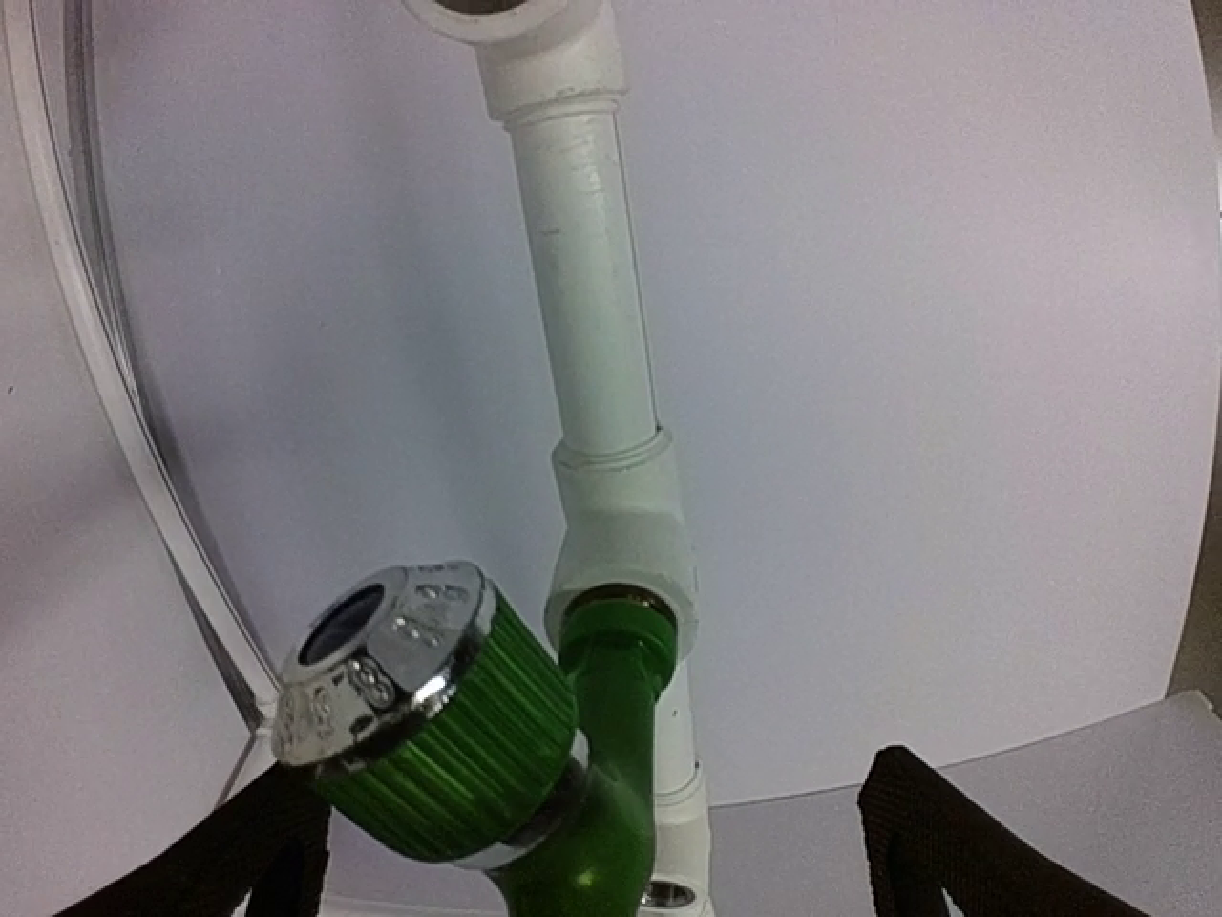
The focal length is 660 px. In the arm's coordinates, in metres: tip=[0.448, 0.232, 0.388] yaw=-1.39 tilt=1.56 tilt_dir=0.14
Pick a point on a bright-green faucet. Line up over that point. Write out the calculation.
Bright-green faucet: pixel (478, 746)
Spot straight below the gripper: (611, 790)
Offset right in the picture ≈ -0.026 m
Offset up in the picture ≈ -0.008 m (as if seen from straight overhead; perspective puts the point's pixel above the landing spot)
Picture right, in the arm's axes = (cos(yaw), sin(yaw)) = (cos(-1.39), sin(-1.39)) = (0.180, -0.984)
Picture up, in the arm's axes = (-sin(yaw), cos(yaw)) = (0.984, 0.180)
Move = offset right × picture right + offset up × picture up = -0.026 × (0.180, -0.984) + (-0.008) × (0.984, 0.180) = (-0.013, 0.024) m
Target = tip + move = (0.448, 0.232) + (-0.013, 0.024) = (0.435, 0.256) m
Length of the move = √((-0.013)² + 0.024²) = 0.027 m
Lined up already (within 0.02 m)? 0.027 ≥ 0.02, so no
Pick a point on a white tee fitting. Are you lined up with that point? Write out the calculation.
White tee fitting: pixel (621, 526)
Spot straight below the gripper: (611, 790)
Offset right in the picture ≈ 0.001 m
Offset up in the picture ≈ 0.074 m
Picture right, in the arm's axes = (cos(yaw), sin(yaw)) = (cos(-1.39), sin(-1.39)) = (0.180, -0.984)
Picture up, in the arm's axes = (-sin(yaw), cos(yaw)) = (0.984, 0.180)
Move = offset right × picture right + offset up × picture up = 0.001 × (0.180, -0.984) + 0.074 × (0.984, 0.180) = (0.073, 0.012) m
Target = tip + move = (0.448, 0.232) + (0.073, 0.012) = (0.521, 0.244) m
Length of the move = √(0.073² + 0.012²) = 0.074 m
Lined up (within 0.02 m)? 0.074 ≥ 0.02, so no
